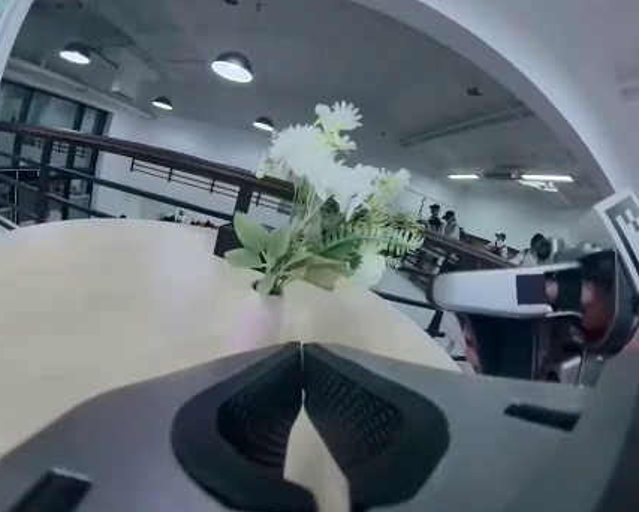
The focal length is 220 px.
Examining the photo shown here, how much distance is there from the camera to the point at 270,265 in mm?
207

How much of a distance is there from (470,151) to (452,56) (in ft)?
9.908

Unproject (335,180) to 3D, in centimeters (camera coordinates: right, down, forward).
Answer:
(1.5, -6.5, 18.6)

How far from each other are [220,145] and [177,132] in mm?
1208

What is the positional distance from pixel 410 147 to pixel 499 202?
8.940 ft

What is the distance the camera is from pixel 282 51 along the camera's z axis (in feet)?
9.352

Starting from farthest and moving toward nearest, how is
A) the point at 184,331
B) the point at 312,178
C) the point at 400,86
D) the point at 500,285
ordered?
1. the point at 400,86
2. the point at 184,331
3. the point at 312,178
4. the point at 500,285

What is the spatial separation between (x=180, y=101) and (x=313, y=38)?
12.230ft

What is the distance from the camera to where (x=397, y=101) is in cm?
361.4

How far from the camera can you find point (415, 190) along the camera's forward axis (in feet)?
17.694

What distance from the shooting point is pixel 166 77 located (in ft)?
12.114

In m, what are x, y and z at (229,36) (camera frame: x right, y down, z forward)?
(-1.395, -3.511, 2.500)

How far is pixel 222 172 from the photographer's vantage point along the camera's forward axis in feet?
2.971

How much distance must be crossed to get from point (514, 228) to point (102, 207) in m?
10.287

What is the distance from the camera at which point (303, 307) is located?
473 millimetres

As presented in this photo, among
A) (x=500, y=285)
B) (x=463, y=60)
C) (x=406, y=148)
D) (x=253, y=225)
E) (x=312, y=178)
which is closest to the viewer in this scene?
(x=500, y=285)

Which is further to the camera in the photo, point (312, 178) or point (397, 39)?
point (397, 39)

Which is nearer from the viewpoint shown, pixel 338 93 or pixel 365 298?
pixel 365 298

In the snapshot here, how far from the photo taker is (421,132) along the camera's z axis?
4.524m

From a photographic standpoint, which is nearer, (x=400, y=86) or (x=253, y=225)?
(x=253, y=225)

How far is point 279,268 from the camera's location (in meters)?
0.207

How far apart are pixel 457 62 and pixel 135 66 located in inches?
208.03

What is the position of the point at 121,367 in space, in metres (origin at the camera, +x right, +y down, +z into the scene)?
(-0.217, 0.131, 0.188)
